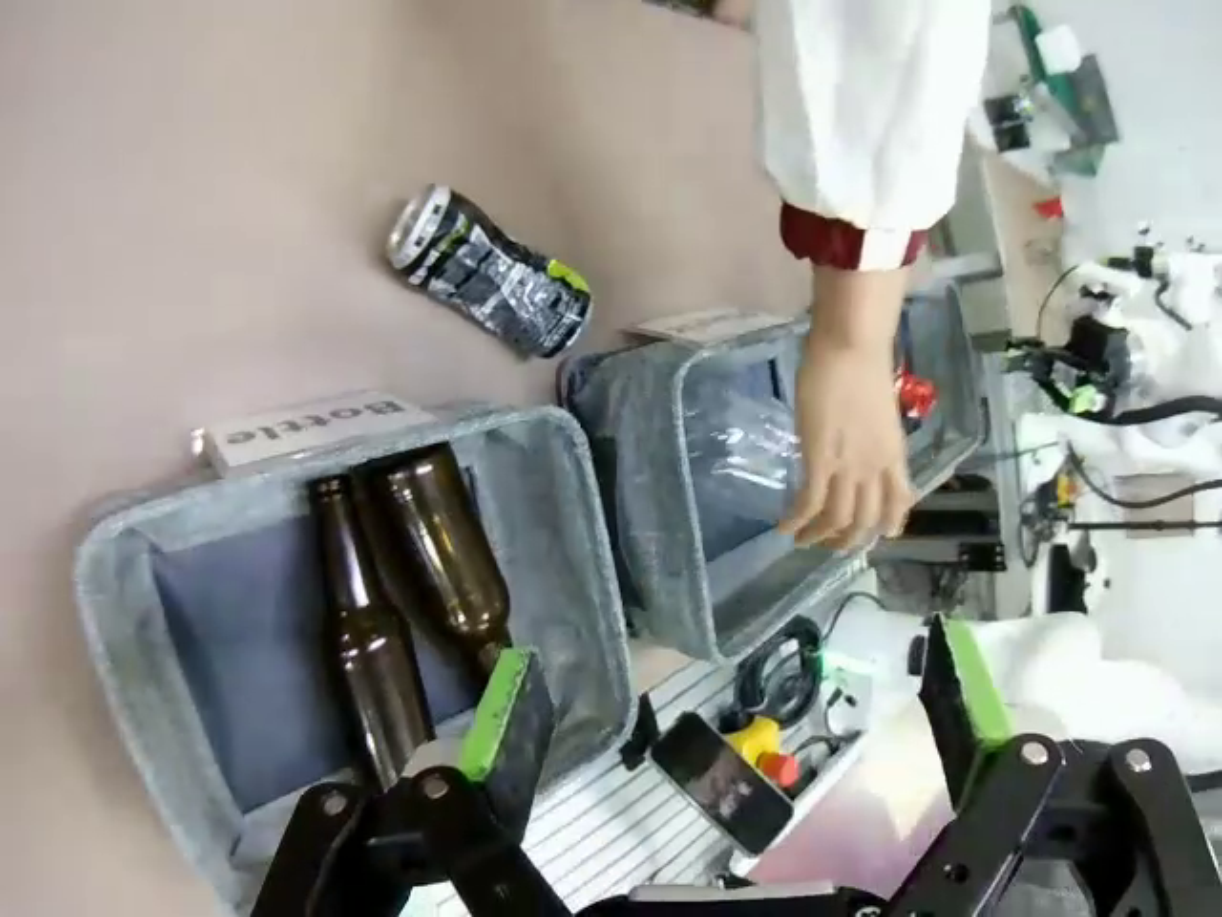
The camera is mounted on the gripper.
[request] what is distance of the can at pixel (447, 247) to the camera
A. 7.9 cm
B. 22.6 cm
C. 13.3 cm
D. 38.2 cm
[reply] D
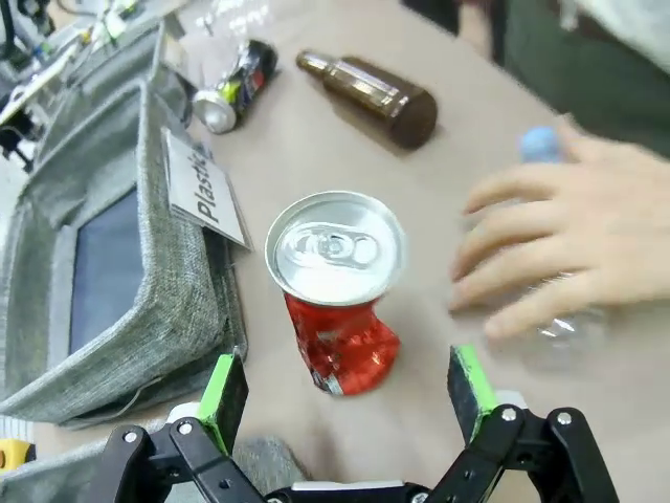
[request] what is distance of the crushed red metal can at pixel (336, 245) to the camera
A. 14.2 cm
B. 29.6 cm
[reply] A
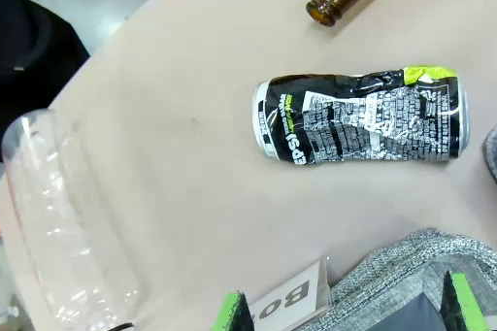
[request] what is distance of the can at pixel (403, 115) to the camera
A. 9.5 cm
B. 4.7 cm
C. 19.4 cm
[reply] C
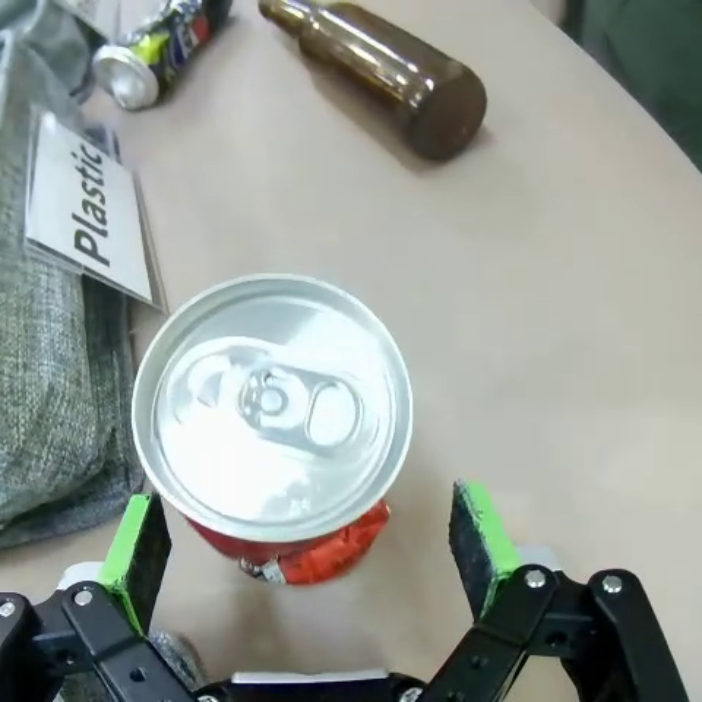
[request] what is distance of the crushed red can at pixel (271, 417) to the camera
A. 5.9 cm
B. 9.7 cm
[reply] B
